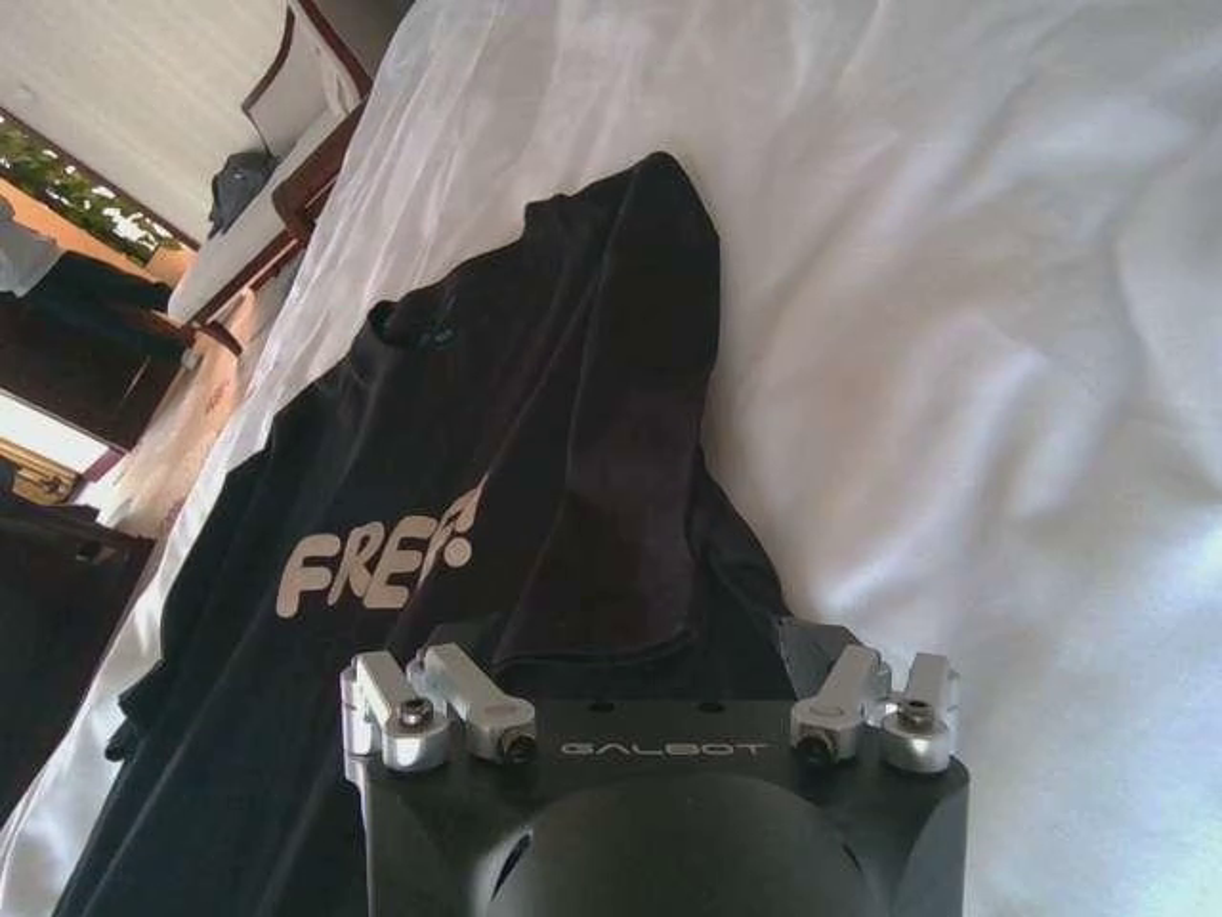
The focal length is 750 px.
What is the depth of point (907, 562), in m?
0.220
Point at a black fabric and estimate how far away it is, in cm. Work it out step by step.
Location: (86, 295)
Edge pixels: (98, 335), (124, 271)
Apparent span = sqrt((124 - 98)^2 + (335 - 271)^2) = 69 px
True span ≈ 41.3 cm
Distance from the camera = focal length * true span / apparent span = 750 * 41.3 / 69 = 448.9 cm
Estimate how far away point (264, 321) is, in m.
3.658
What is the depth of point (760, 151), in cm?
36.3
